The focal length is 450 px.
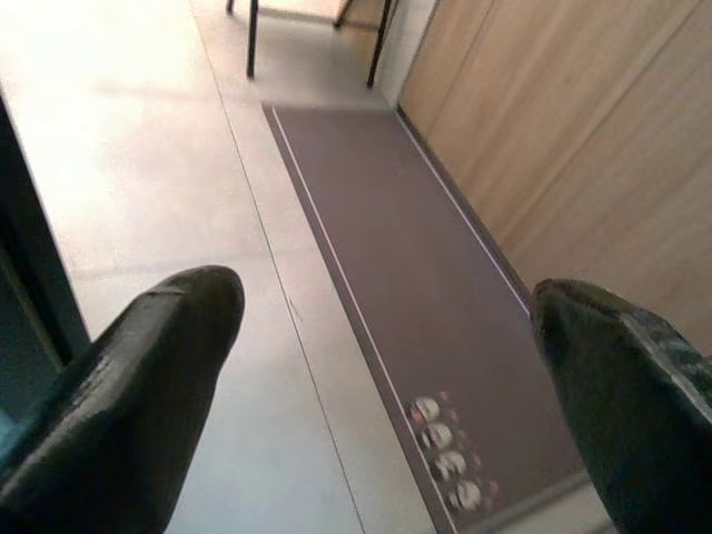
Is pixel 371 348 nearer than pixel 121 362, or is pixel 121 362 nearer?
pixel 121 362

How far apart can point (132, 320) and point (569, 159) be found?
3.764ft

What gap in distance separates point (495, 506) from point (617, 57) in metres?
0.907

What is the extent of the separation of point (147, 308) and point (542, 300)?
0.079 metres

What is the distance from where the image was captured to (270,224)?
107.8cm

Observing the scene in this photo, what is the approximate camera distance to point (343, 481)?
757 millimetres

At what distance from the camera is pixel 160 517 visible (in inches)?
2.83

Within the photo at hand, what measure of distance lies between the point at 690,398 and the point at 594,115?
108.1cm

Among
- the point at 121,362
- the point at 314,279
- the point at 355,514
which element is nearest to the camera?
the point at 121,362

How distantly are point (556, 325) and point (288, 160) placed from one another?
1197mm

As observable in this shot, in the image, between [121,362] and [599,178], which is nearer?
[121,362]

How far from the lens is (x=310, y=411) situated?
80.3cm

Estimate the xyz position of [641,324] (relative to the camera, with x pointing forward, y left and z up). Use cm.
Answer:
(7.3, -4.6, -1.0)

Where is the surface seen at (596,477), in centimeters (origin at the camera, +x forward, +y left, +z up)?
(8.3, -4.4, -4.0)

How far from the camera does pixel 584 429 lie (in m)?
0.083

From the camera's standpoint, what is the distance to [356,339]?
941 millimetres

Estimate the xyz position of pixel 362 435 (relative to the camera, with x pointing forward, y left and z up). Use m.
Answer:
(0.807, -0.011, -0.311)

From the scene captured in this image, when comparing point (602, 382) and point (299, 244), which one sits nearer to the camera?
point (602, 382)

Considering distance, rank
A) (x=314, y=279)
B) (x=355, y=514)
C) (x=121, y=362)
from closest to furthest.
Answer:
1. (x=121, y=362)
2. (x=355, y=514)
3. (x=314, y=279)

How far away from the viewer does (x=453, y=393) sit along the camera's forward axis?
0.928m

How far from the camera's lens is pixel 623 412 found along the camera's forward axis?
7.1 centimetres

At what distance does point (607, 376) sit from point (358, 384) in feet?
2.696

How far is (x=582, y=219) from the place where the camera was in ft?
3.454
